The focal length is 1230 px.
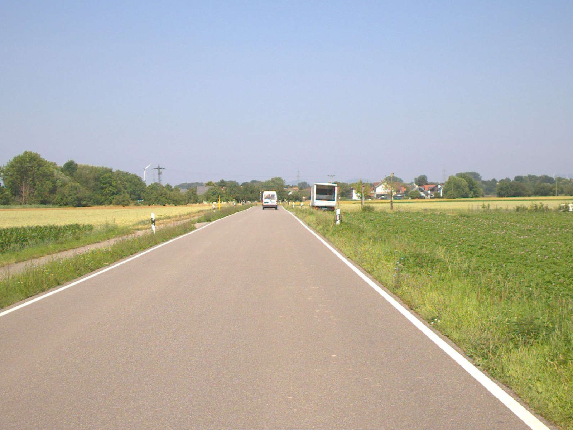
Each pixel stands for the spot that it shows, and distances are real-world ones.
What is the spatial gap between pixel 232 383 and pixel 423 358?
239cm

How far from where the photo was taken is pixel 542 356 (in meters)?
10.7

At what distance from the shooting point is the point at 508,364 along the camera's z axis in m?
10.5

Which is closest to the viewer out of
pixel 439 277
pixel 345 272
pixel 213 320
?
pixel 213 320

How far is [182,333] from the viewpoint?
1371 centimetres

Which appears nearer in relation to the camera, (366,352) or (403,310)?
(366,352)

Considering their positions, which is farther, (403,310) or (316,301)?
(316,301)

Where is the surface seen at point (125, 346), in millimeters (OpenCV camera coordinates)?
(-1661, 1346, 12649)

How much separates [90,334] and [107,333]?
25cm

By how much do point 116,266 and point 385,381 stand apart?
1884 centimetres

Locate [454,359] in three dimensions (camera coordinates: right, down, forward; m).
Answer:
(1.57, 1.34, 11.48)

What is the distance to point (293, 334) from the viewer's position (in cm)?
1350

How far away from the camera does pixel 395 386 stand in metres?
9.80

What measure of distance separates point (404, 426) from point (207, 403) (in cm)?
157

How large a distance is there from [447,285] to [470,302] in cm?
219

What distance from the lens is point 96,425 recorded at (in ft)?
27.2

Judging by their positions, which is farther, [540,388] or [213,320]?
[213,320]

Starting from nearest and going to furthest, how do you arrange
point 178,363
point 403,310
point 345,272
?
point 178,363 < point 403,310 < point 345,272

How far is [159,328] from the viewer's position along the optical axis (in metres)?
14.3

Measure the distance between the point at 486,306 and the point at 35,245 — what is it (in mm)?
31732

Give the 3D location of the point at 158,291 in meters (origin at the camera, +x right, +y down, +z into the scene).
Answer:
(-2.12, 1.25, 20.38)

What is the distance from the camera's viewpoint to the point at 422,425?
819 centimetres

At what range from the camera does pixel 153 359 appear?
11.5 metres
